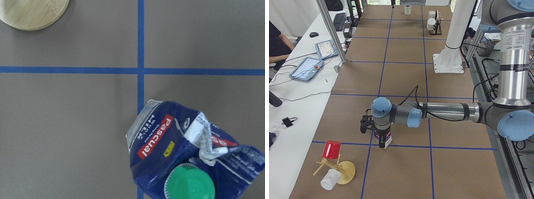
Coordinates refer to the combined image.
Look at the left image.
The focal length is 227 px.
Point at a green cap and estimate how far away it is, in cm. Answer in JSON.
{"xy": [190, 185], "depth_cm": 14.9}
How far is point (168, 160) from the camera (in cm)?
15.2
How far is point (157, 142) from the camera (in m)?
0.20
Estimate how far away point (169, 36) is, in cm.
35.2
